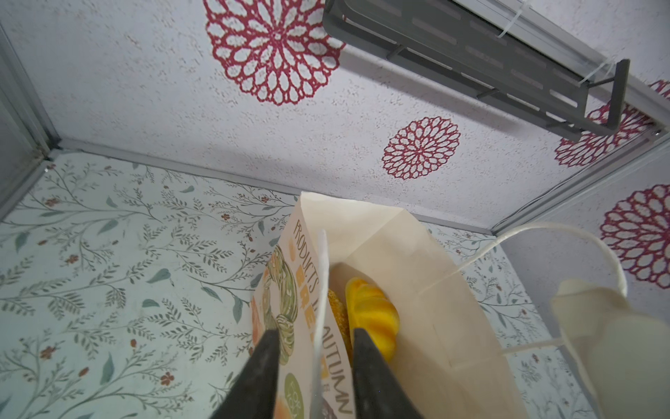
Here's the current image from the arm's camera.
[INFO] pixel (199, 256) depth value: 40.5 centimetres
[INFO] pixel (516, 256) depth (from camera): 74.5 centimetres
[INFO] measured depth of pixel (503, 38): 34.2 centimetres
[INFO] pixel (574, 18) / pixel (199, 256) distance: 68.9 centimetres
